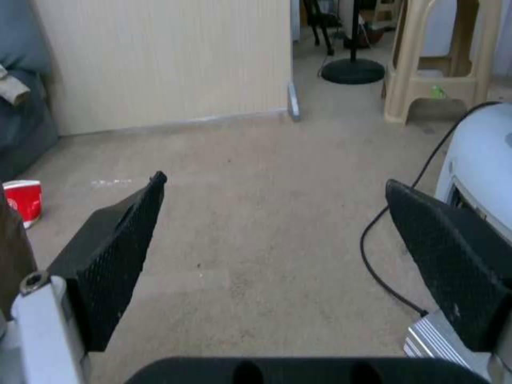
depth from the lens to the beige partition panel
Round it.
120 cm from the camera.
